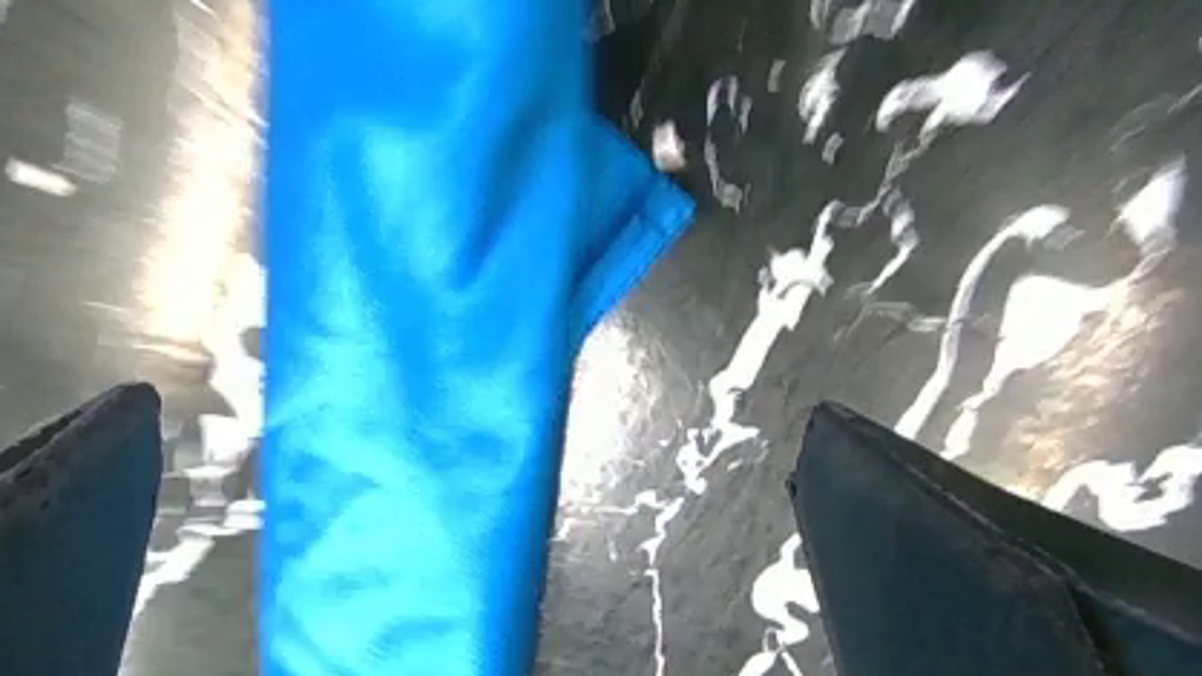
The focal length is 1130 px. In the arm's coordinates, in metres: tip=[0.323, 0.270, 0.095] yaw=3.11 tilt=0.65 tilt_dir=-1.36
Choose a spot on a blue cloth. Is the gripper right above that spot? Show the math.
Blue cloth: pixel (461, 220)
Going straight down, the gripper lands at: (528, 300)
Error right in the image ≈ -0.011 m
Error up in the image ≈ 0.016 m
Image right, in the arm's axes = (cos(yaw), sin(yaw)) = (cos(3.11), sin(3.11)) = (-1.000, 0.032)
Image up, in the arm's axes = (-sin(yaw), cos(yaw)) = (-0.032, -1.000)
Move = error right × image right + error up × image up = -0.011 × (-1.000, 0.032) + 0.016 × (-0.032, -1.000) = (0.010, -0.016) m
New position = tip + move = (0.323, 0.270) + (0.010, -0.016) = (0.333, 0.254) m
Length of the move = √(0.010² + (-0.016)²) = 0.019 m
Lined up (within 0.02 m)? 0.019 < 0.02, so yes
